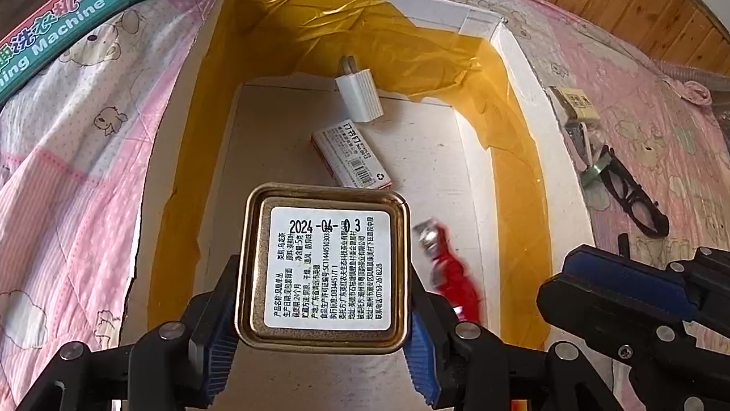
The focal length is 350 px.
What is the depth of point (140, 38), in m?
0.327
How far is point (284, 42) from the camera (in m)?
0.283
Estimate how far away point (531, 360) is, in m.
0.066
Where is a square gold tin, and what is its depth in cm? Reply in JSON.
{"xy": [326, 201], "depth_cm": 9.9}
